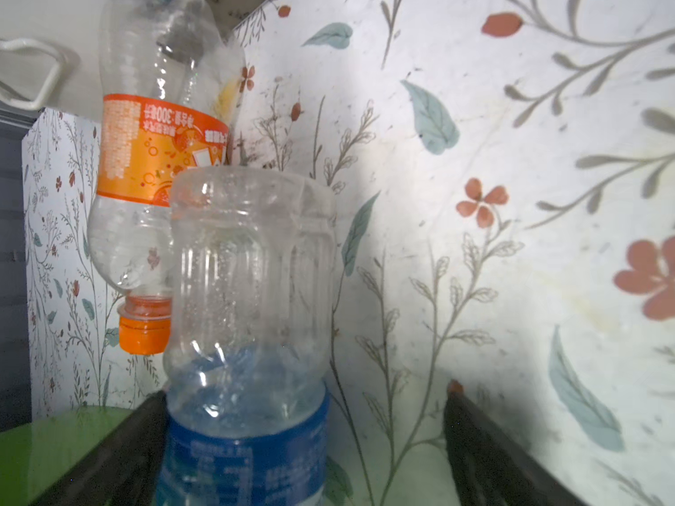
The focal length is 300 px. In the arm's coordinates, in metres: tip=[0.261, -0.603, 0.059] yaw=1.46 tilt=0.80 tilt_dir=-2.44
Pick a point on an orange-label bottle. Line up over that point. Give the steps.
Orange-label bottle: pixel (154, 147)
Where the gripper would land: (302, 412)
Error right in the picture ≈ -0.067 m
Error up in the picture ≈ 0.088 m
Picture right, in the arm's axes = (cos(yaw), sin(yaw)) = (cos(1.46), sin(1.46)) = (0.111, 0.994)
Picture up, in the arm's axes = (-sin(yaw), cos(yaw)) = (-0.994, 0.111)
Move = error right · picture right + error up · picture up = -0.067 · (0.111, 0.994) + 0.088 · (-0.994, 0.111) = (-0.095, -0.057) m
Goal = tip + move = (0.261, -0.603) + (-0.095, -0.057) = (0.166, -0.660) m
Distance to move = √((-0.095)² + (-0.057)²) = 0.111 m
Lined up to begin with (within 0.02 m)? 0.111 ≥ 0.02, so no
